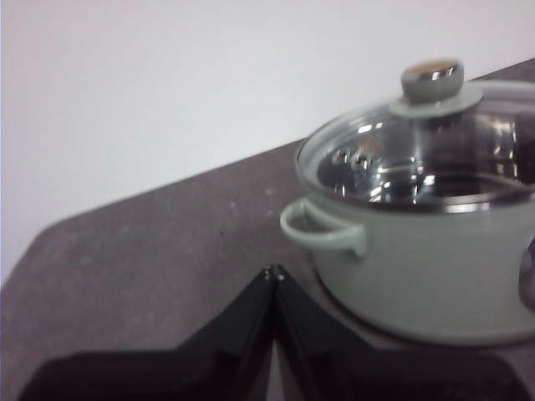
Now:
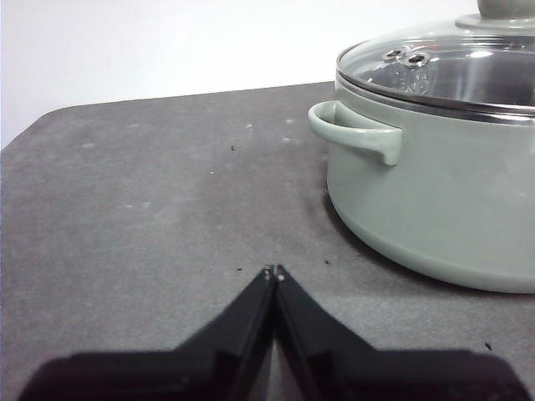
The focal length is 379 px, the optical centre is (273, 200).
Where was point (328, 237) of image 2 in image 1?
hidden
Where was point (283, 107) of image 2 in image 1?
[261, 178]
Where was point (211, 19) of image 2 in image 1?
[177, 112]
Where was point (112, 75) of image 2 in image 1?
[96, 182]
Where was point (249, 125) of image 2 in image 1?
[233, 205]
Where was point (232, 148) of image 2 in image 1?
[221, 233]
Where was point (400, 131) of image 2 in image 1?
[362, 227]
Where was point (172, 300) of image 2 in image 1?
out of view
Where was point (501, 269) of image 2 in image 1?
[484, 329]
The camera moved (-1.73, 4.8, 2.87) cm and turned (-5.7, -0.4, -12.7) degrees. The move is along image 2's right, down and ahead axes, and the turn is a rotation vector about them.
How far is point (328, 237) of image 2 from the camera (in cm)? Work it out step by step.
In image 1: hidden, so can't triangulate
Depth by eye: about 34.0 cm
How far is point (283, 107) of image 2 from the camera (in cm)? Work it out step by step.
In image 1: (261, 178)
Lens distortion: small
Corrected for the turn = (261, 178) rotated by (5.7, 0.4, 12.7) degrees = (273, 138)
Disparity in y = 138 - 107 = 31 px
Pixels from centre = 138 - 200 = -62 px
Depth = (focal length * move down - pixels from centre * move ahead) / disparity = (379 * 4.8 - (-62) * 2.87) / 31 = (1819.2 - (-177.94)) / 31 = 1997.14 / 31 = 64.4 cm
